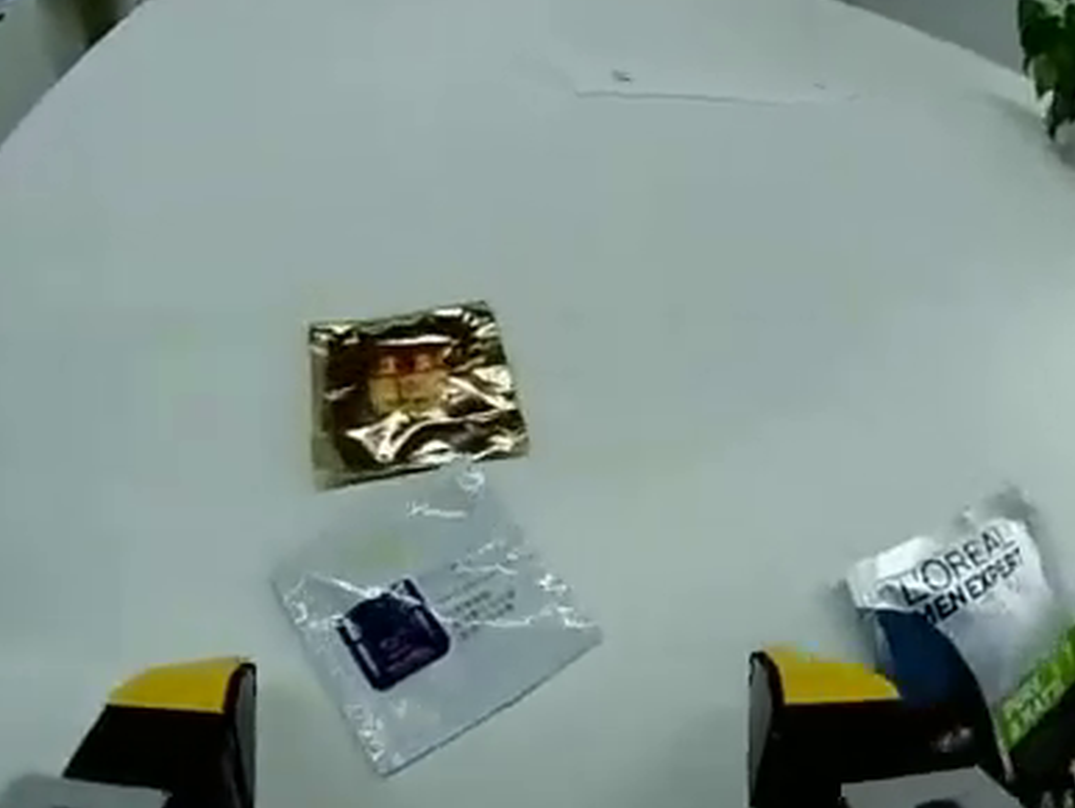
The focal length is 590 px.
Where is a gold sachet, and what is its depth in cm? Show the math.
Pixel: (413, 391)
Edge pixels: (312, 408), (509, 375)
Apparent size = sqrt((509 - 312)^2 + (408 - 375)^2) = 200 px
Actual size: about 6.5 cm
Distance = focal length * actual size / apparent size = 590 * 6.5 / 200 = 19.2 cm
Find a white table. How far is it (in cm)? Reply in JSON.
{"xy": [764, 285], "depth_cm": 22.8}
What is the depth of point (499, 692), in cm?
13.0
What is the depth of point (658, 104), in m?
0.337
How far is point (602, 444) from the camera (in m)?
0.176
